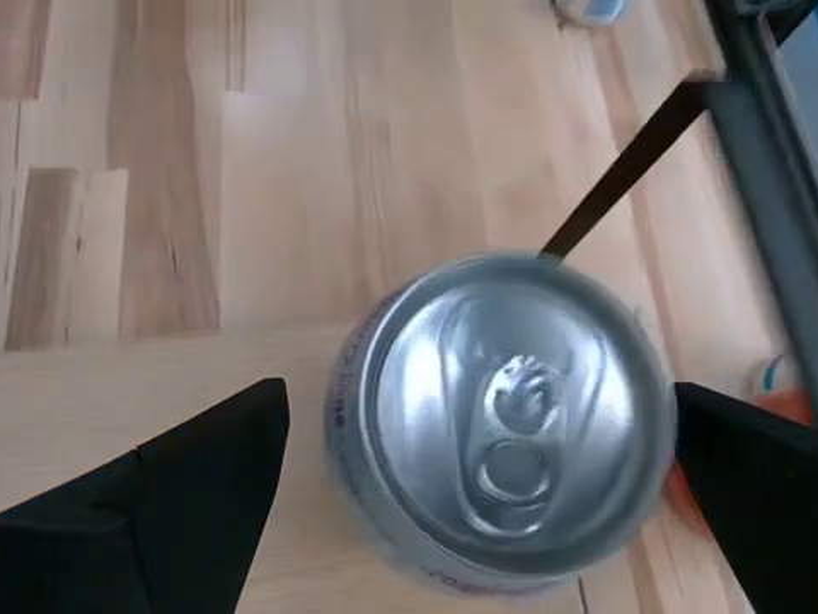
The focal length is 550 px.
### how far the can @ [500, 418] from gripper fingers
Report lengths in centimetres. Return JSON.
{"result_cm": 1.7}

